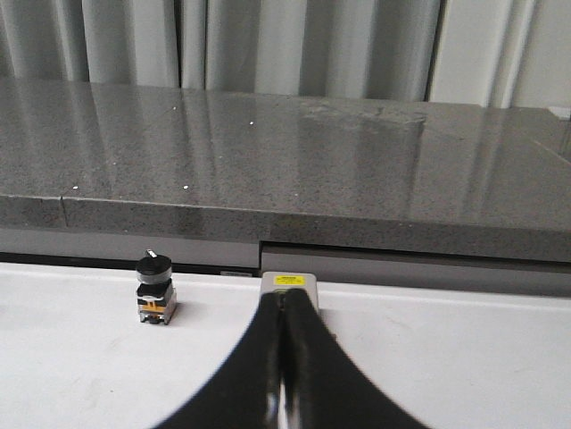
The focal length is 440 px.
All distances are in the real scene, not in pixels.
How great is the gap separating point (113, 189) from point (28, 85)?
0.637 metres

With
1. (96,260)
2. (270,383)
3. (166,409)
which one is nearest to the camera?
(270,383)

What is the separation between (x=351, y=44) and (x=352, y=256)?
0.693 meters

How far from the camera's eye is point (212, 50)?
1026 mm

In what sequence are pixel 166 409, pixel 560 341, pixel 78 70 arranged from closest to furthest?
pixel 166 409
pixel 560 341
pixel 78 70

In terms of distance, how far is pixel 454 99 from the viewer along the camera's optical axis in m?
1.040

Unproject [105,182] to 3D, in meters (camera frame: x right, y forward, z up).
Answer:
(-0.213, 0.533, 0.026)

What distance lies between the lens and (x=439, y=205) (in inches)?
20.66

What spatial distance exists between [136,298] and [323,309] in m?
0.208

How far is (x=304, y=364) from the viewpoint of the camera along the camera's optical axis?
78 mm

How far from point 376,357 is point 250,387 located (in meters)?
0.392

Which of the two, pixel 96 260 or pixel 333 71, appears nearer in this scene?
pixel 96 260

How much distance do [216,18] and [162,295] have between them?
0.755 metres

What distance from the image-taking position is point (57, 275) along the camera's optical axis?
0.521 meters

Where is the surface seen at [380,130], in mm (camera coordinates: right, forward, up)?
(177, 797, 132)

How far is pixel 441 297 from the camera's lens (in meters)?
0.519

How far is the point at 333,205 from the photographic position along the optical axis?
0.511m

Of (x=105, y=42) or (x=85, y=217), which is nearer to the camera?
(x=85, y=217)

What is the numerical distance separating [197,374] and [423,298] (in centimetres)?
27.0

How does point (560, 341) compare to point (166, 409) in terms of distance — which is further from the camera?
point (560, 341)

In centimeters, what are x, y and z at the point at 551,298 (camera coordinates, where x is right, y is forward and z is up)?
(32.0, 52.7, -11.2)

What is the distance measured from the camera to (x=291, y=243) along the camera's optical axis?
20.85 inches

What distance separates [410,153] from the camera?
2.276 feet
